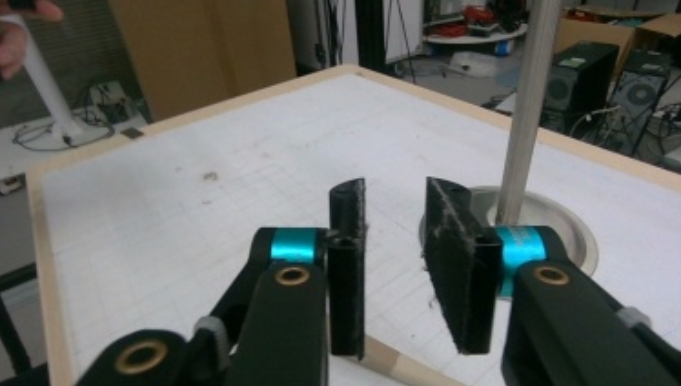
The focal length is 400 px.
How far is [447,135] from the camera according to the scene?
507mm

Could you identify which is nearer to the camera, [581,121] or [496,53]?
[581,121]

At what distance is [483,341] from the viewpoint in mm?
77

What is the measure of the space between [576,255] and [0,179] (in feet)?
7.11

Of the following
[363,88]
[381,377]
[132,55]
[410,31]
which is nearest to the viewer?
[381,377]

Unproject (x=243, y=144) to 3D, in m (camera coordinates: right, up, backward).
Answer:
(-0.131, 0.065, -0.542)

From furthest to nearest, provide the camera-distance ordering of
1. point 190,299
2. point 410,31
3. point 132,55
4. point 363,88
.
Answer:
point 410,31 → point 132,55 → point 363,88 → point 190,299

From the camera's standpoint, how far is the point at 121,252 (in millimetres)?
381

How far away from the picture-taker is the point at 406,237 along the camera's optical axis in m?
0.36

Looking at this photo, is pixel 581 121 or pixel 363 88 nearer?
pixel 363 88

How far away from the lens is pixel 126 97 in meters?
2.15

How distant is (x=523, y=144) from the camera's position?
285 millimetres

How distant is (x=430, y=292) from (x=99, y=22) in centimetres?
260.2

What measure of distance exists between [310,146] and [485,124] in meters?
0.23

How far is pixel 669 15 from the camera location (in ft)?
7.07

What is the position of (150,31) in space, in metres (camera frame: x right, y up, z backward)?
(-0.808, 0.686, -1.714)

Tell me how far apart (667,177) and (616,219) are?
0.10 meters

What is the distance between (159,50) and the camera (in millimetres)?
1761

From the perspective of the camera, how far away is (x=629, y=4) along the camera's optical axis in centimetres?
268.3

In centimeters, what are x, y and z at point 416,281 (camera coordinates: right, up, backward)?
(6.0, -7.0, -31.2)

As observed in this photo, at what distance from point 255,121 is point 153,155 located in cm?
15.0

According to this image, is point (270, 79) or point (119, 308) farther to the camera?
point (270, 79)

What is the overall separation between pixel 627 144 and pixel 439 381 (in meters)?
1.70
